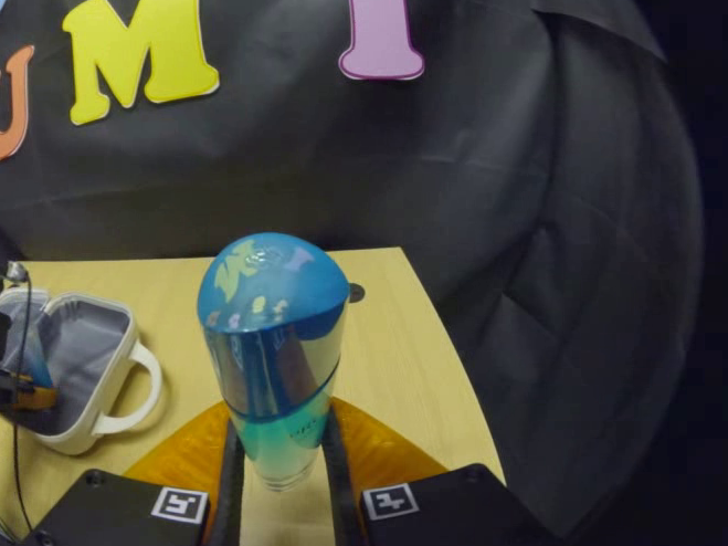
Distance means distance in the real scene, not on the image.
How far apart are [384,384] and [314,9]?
68.4cm

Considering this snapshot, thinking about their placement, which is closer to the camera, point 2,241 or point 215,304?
point 215,304

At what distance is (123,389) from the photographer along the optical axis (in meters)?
0.389

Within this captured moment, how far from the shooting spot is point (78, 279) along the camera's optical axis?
0.594 meters

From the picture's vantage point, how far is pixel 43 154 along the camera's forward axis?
50.9 cm

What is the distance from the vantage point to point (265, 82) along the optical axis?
501 millimetres

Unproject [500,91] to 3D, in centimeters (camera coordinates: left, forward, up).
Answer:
(-31.4, 59.6, 41.1)

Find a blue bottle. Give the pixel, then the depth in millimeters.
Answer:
(274, 346), 72 millimeters

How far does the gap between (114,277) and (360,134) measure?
0.626 m

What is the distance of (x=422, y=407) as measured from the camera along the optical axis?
428 mm

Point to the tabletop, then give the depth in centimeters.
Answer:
(423, 369), 48.4 centimeters

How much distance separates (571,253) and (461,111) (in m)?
0.486

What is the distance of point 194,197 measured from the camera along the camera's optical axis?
62.3cm

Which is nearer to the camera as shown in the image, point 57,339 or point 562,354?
point 57,339

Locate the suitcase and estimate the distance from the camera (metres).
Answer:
[75,374], 0.369 metres

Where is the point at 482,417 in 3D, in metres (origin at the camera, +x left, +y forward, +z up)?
(-0.169, 0.413, -0.219)

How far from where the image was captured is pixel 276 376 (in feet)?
0.255

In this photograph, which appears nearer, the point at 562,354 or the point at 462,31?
the point at 462,31

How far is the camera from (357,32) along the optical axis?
45.5cm

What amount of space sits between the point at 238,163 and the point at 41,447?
0.660 meters
